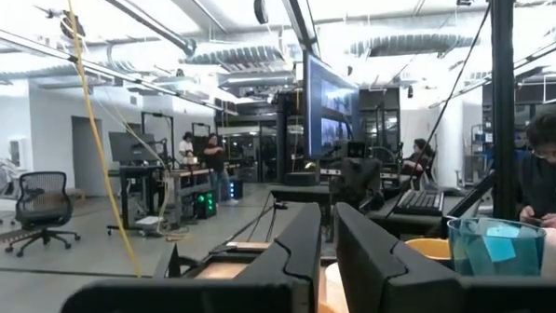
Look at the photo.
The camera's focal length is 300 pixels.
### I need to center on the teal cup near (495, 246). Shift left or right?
Right.

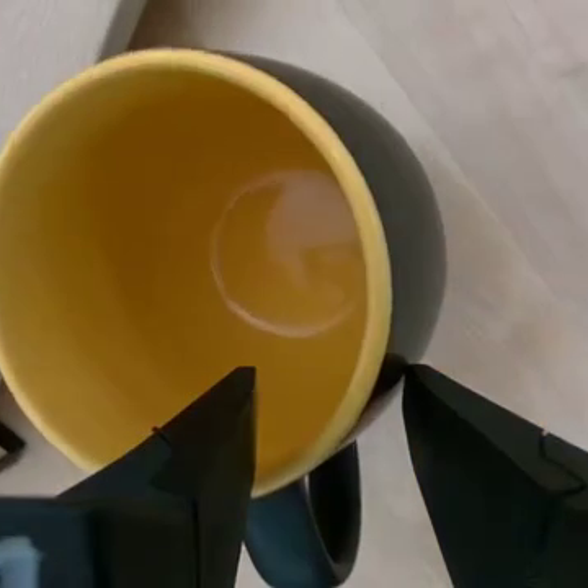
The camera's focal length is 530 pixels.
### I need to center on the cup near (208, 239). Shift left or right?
Left.

